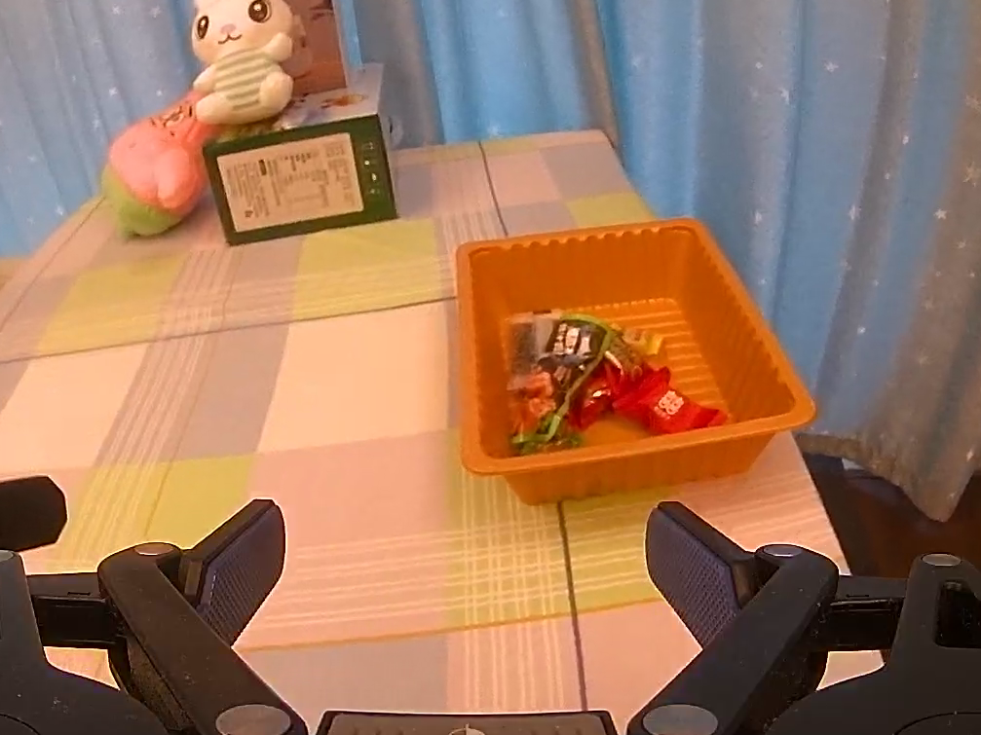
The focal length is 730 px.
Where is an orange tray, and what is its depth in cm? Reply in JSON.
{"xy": [660, 277], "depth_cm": 61.7}
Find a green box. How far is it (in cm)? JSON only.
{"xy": [313, 167], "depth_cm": 76.8}
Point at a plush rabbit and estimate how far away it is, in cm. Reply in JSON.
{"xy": [243, 31], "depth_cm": 72.1}
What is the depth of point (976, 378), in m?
1.031
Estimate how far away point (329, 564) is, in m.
0.439
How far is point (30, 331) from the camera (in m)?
0.712
